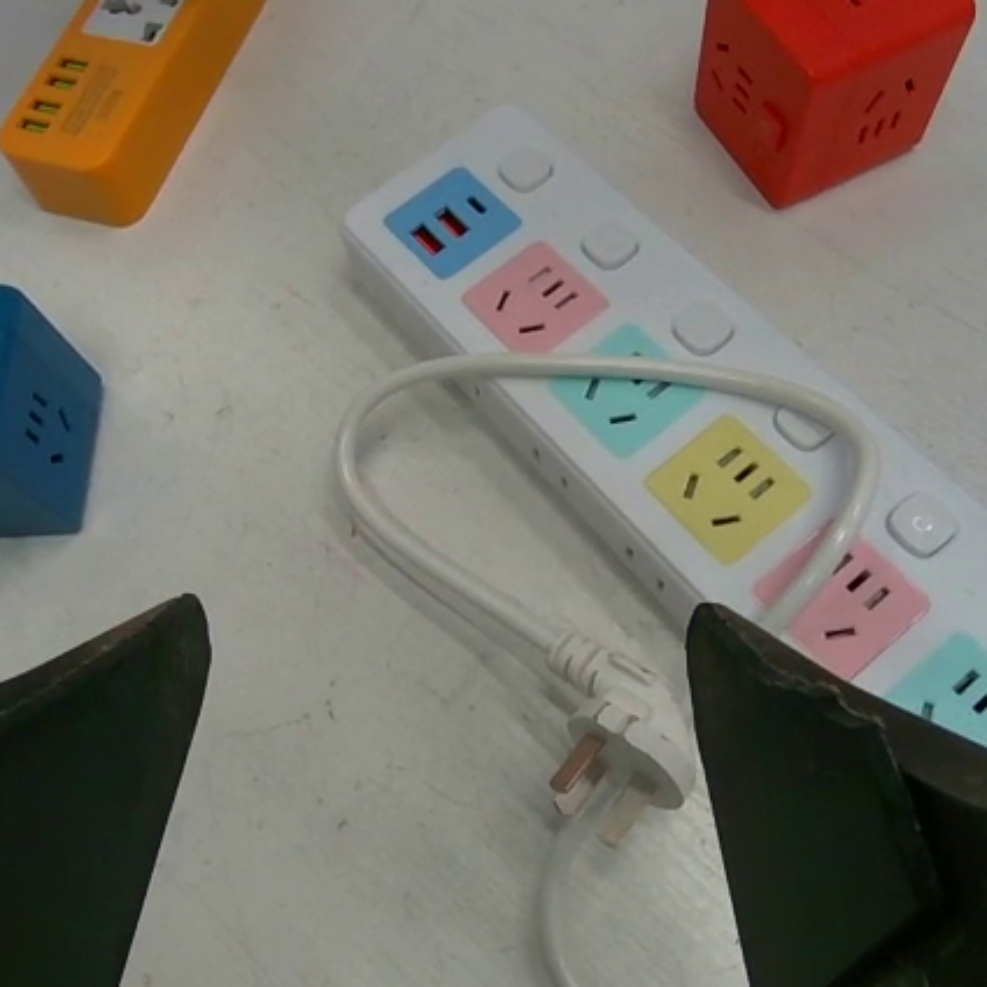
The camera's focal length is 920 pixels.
(1) Which border of the frame, right or left, lies furthest from the orange power strip?
Solution: right
(2) A hand reaching in from which edge of the photo is less likely to knock the orange power strip, right or left?
Solution: right
